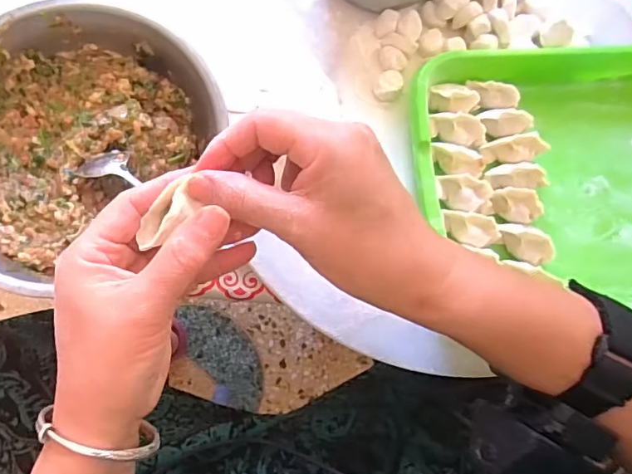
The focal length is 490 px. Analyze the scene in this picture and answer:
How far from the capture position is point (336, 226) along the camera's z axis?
0.756ft

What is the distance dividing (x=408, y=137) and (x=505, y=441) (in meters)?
0.274

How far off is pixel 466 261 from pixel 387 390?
0.330 m

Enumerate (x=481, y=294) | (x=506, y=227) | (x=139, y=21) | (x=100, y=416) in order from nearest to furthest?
(x=100, y=416)
(x=481, y=294)
(x=139, y=21)
(x=506, y=227)

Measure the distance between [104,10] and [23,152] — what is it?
145 millimetres

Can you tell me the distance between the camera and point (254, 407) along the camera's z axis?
993 mm

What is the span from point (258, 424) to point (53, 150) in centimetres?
33.2

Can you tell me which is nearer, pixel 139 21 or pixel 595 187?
pixel 139 21

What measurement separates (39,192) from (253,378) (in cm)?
69.6

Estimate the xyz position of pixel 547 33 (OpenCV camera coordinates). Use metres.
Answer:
(0.203, -0.186, 0.480)

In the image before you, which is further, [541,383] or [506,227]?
[506,227]

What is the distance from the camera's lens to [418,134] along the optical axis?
43.8 cm

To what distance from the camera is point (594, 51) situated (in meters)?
0.473

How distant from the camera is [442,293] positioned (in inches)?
9.71

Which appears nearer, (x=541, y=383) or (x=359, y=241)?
(x=359, y=241)

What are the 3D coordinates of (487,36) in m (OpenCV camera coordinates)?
(0.152, -0.186, 0.479)

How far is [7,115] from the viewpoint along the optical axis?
1.308 ft

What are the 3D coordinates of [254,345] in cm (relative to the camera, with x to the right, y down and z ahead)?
(-13.4, 21.9, 101.8)

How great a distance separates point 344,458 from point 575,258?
0.910ft

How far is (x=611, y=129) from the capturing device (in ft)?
1.680

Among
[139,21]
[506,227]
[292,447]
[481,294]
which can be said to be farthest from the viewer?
[292,447]

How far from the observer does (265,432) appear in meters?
0.506

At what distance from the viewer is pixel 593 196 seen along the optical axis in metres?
0.494
